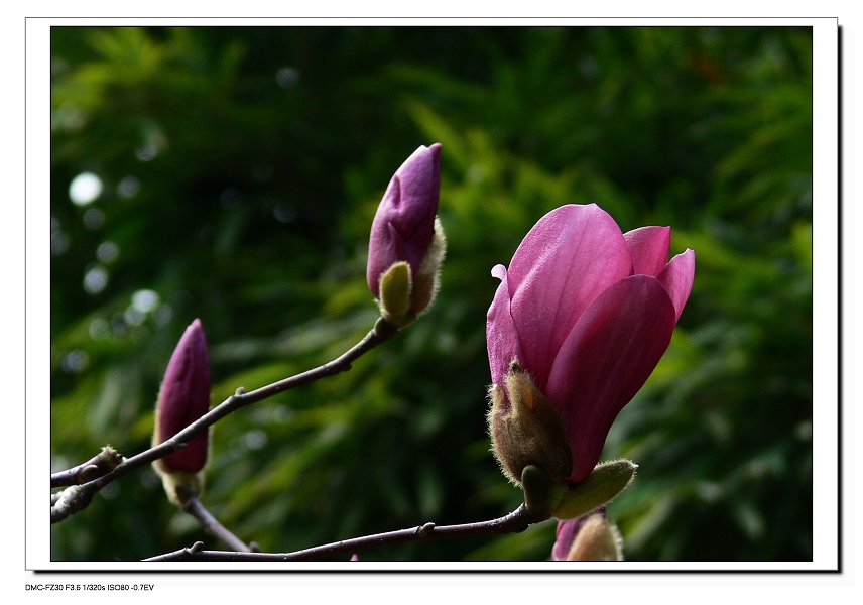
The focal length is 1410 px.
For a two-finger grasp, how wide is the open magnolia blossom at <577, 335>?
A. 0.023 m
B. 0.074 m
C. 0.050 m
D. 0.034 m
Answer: C
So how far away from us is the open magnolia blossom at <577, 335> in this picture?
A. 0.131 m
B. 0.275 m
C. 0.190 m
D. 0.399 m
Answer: D
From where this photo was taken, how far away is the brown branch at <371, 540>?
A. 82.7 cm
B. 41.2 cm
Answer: B
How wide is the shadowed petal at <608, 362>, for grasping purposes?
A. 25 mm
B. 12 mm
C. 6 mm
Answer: A
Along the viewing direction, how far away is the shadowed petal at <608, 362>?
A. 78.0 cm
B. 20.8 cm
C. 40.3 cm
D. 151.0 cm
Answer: C
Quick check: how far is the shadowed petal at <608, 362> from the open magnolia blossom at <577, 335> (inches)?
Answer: 0.5 in
